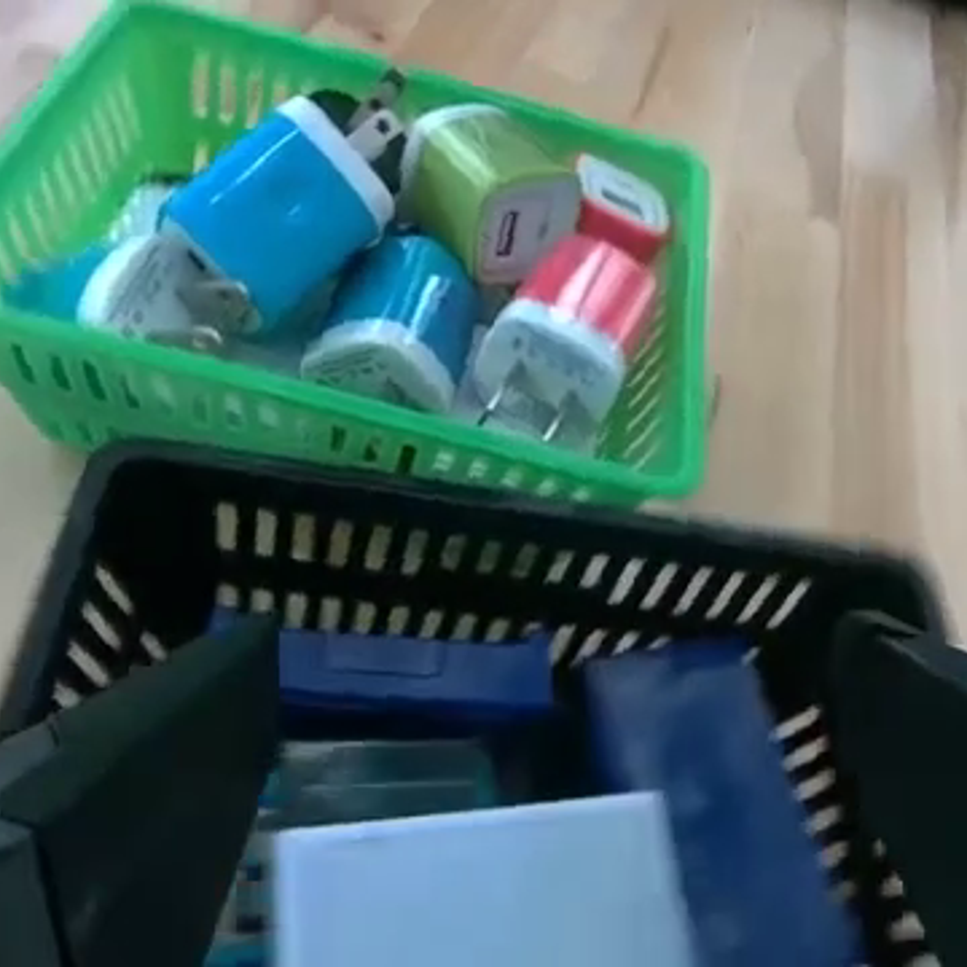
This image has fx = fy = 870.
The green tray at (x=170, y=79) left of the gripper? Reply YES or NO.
YES
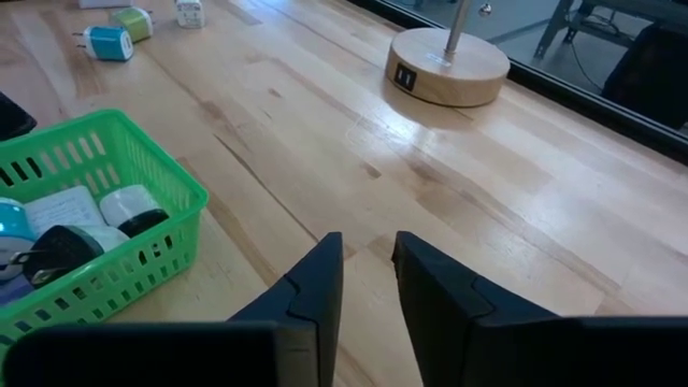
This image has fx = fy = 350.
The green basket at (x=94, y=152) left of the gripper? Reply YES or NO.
YES
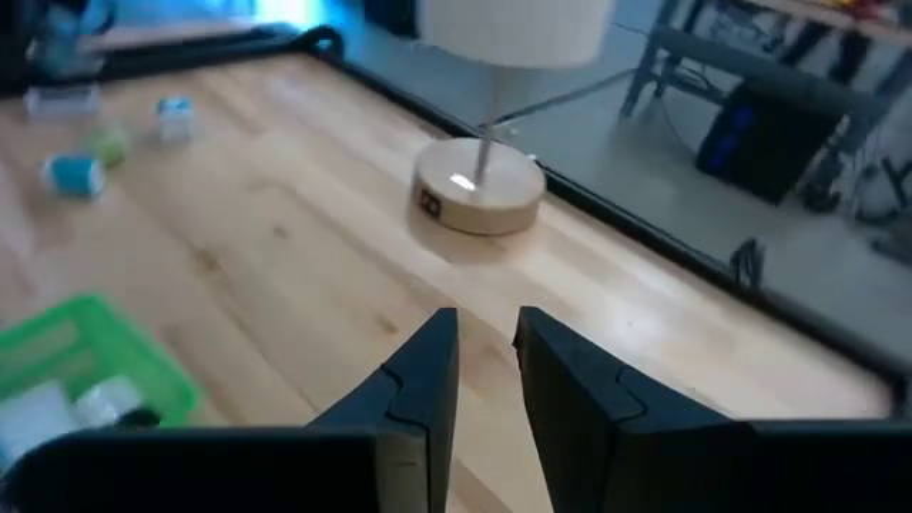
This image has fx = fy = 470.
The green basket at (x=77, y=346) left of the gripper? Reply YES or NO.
YES
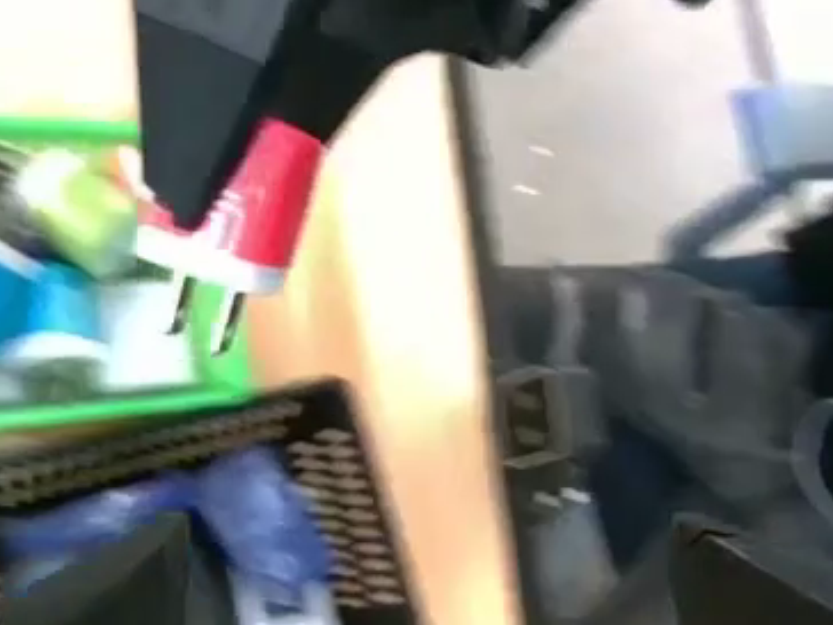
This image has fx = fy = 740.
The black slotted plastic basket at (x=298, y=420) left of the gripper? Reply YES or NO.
YES
